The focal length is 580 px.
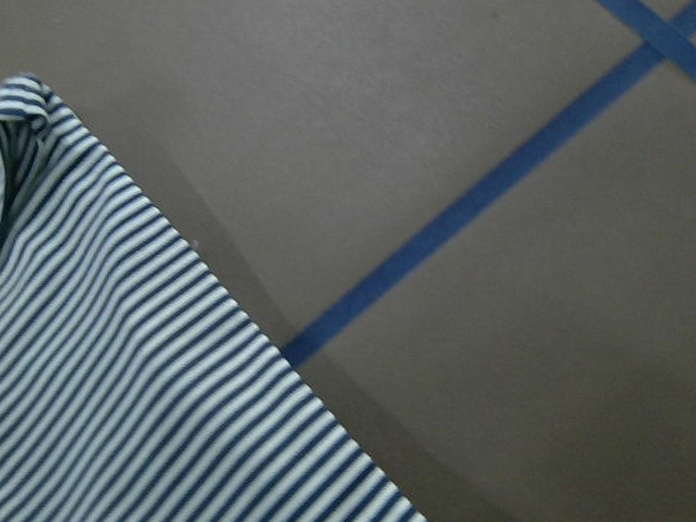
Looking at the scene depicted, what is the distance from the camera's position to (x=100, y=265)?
225mm

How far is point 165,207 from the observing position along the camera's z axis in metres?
0.24

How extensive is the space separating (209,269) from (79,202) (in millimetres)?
61

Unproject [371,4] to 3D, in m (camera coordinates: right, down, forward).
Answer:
(0.010, -0.106, 0.238)

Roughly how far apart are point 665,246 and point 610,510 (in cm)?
8.7

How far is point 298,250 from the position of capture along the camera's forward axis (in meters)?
0.22

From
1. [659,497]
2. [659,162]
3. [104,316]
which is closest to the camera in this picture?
[659,497]

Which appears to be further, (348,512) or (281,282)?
(281,282)

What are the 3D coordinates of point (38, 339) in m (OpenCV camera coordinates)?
(-0.124, 0.031, 0.229)

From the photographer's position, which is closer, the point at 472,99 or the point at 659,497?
the point at 659,497

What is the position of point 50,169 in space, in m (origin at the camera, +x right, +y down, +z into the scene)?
(-0.125, -0.039, 0.241)

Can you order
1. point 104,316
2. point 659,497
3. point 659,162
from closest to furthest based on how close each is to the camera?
point 659,497 < point 659,162 < point 104,316

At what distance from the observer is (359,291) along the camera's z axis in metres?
0.21

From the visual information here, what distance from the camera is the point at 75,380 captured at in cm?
22.1

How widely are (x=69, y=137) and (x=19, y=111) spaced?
0.087ft

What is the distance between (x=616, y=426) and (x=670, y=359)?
2.8 cm

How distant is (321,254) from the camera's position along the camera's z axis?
0.22m

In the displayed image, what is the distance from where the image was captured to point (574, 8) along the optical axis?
219 mm

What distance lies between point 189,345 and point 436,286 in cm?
9.2

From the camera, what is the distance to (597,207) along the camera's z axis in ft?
0.66

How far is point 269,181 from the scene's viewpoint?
9.14 inches

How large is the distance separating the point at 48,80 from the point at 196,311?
145 mm

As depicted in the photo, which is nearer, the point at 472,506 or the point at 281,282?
the point at 472,506
